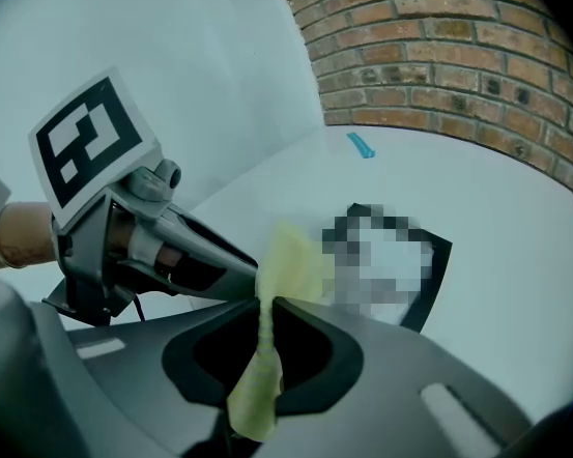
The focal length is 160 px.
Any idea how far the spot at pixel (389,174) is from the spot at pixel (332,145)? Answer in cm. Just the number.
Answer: 19.1
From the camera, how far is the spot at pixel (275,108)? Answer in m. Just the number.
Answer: 0.381
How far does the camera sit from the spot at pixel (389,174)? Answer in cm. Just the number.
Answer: 22.2
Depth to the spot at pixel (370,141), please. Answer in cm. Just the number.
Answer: 32.4
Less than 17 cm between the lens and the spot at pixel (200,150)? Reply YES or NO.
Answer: NO
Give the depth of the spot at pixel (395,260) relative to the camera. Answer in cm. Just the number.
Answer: 12.5
